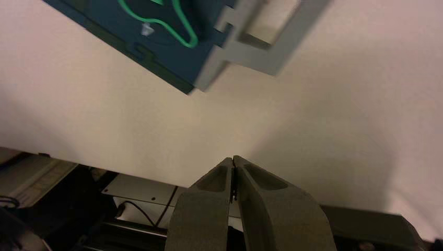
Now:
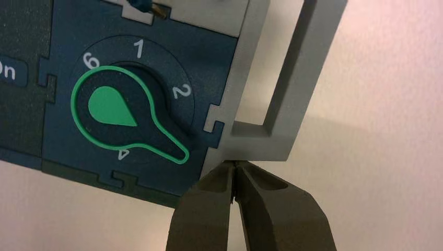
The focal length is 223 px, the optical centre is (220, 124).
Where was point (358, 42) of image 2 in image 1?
out of view
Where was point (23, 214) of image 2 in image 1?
[114, 106]
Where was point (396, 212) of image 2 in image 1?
out of view
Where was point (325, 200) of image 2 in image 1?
[405, 15]
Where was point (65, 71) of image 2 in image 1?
out of view
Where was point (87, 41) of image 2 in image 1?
out of view
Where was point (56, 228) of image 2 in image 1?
[138, 114]
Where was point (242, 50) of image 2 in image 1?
out of view
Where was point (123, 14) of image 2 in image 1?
out of view
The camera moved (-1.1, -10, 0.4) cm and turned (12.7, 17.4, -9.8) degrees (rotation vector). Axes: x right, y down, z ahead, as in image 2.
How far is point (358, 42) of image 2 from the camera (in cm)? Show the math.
Same point in image 1: out of view, so can't triangulate
Depth by eye ≈ 18.9 cm
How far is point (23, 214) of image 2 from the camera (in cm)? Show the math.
Same point in image 1: (114, 106)
Lens distortion: small
Corrected for the turn = (114, 106) rotated by (-12.7, -17.4, 9.8) degrees = (16, 129)
Parallax in y = 129 - 214 = -85 px
Pixels from centre = 129 - 124 = 5 px
Depth = (focal length × move down - pixels from centre × move ahead) / parallax = (223 × (-10) - 5 × 0.4) / (-85) = (-2230 - 2) / (-85) = -2232 / (-85) = 26.3 cm
